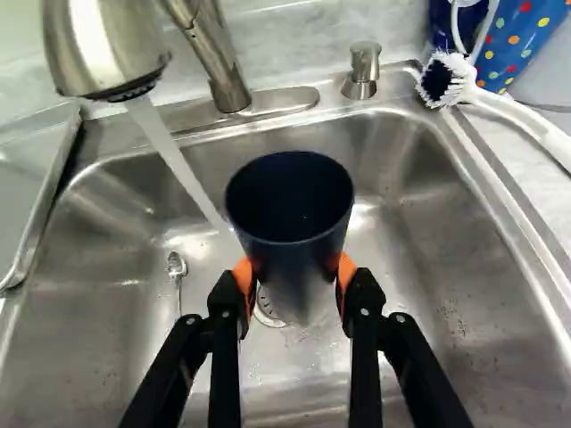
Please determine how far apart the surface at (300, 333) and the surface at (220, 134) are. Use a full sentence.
Taking depth into account, the surface at (300, 333) and the surface at (220, 134) are 35.9 cm apart.
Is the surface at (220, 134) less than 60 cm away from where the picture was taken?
Yep
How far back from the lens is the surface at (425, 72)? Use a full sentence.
The distance from the camera to the surface at (425, 72) is 28.9 cm.
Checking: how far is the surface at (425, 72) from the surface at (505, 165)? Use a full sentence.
Measured point to point, the surface at (425, 72) and the surface at (505, 165) are 16.1 cm apart.
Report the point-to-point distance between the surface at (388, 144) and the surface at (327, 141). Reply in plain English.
Straight-line distance, the surface at (388, 144) to the surface at (327, 141): 9.7 cm.
